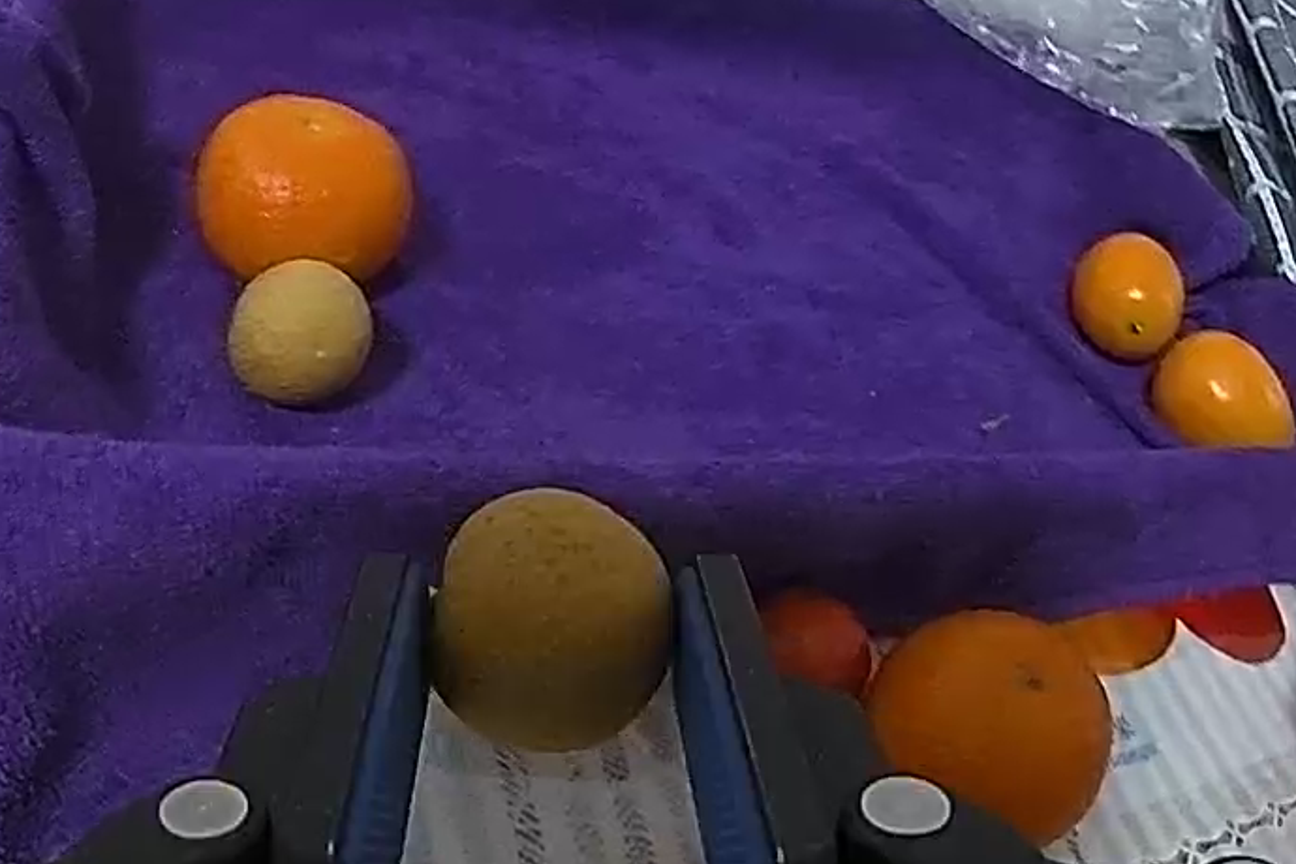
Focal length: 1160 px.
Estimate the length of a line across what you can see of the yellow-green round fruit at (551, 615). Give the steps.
Real size ≈ 2.8 cm
Opposite edges: (551, 489), (551, 750)
Apparent size = 750 − 489 = 261 px
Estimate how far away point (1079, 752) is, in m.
0.149
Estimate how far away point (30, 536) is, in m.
0.124
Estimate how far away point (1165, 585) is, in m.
0.217
